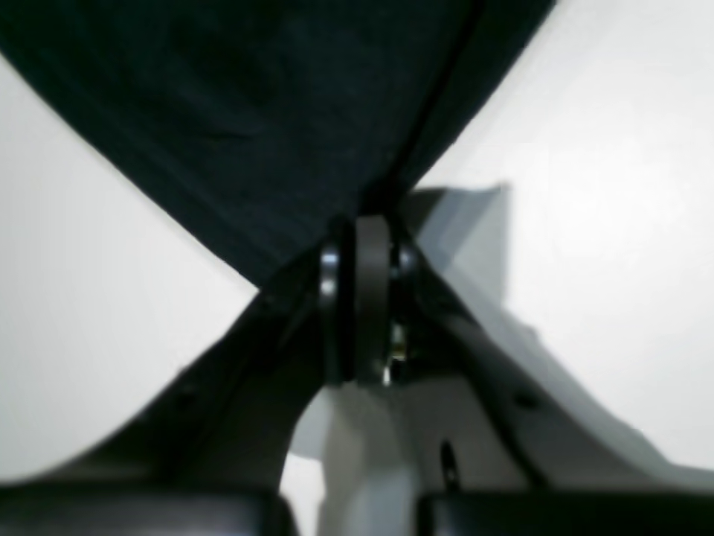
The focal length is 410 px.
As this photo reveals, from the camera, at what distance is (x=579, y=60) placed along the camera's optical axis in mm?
116

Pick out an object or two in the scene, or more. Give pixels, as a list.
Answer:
- black cloth (239, 112)

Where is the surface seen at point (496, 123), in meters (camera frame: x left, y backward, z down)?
(-0.043, -0.123, -0.044)

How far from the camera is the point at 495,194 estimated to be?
12.7 centimetres

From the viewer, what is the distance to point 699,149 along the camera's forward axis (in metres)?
0.107

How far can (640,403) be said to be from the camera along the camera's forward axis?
116mm

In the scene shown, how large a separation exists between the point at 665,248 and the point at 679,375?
0.037 metres

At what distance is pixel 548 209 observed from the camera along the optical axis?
4.80 inches

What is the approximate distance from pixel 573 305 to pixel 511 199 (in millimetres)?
38

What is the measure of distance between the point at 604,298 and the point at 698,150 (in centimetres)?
4.7

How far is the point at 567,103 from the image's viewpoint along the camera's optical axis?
118 mm

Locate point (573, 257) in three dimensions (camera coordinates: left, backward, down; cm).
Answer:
(-6.5, -12.0, -0.3)

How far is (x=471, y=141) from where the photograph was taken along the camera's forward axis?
0.410 feet

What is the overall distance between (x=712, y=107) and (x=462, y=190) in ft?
0.225

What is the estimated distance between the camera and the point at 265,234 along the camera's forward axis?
0.487ft
